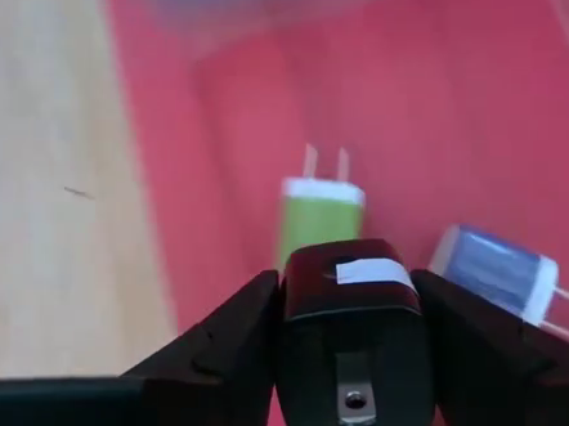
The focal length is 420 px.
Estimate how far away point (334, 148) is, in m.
0.180
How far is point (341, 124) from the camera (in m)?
0.182
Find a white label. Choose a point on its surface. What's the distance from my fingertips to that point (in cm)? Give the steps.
Where the fingertips would meet: at (343, 284), depth: about 11.0 cm
White label: at (366, 270), depth: about 8.8 cm
Ahead = object depth - fingertip depth = 8.8 - 11.0 = -2.2 cm
Right of the fingertips: about 0.3 cm
Down from the fingertips: about -0.7 cm
Distance = sqrt(ahead^2 + right^2 + down^2) = sqrt((-2.2)^2 + 0.3^2 + (-0.7)^2) = 2.3 cm
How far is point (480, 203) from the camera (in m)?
0.172
